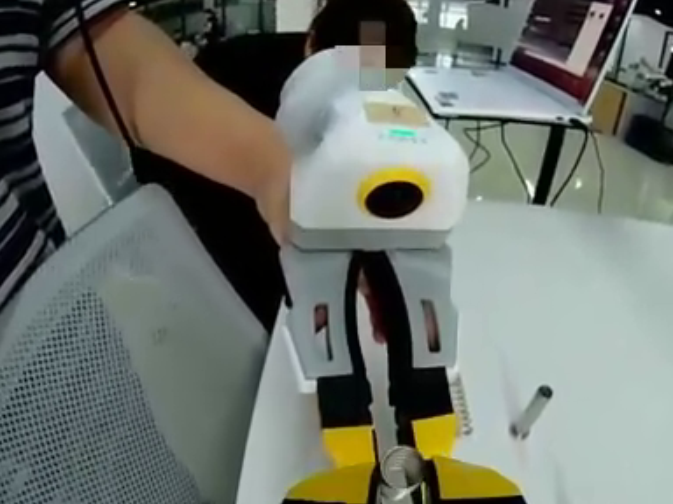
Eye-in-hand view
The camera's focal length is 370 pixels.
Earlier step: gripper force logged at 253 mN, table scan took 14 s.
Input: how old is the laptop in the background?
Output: can't tell from the photo
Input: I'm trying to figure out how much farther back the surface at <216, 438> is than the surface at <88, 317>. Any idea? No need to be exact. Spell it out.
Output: six centimetres
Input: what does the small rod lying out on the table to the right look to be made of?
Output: It looks like shiny metal.
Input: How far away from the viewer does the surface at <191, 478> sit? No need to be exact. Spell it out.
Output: twenty-one centimetres
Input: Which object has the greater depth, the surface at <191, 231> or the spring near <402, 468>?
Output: the surface at <191, 231>
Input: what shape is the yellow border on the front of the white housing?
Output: It's a rounded ring, roughly oval from this angle.
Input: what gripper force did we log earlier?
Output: The logged gripper force was 253 mN.
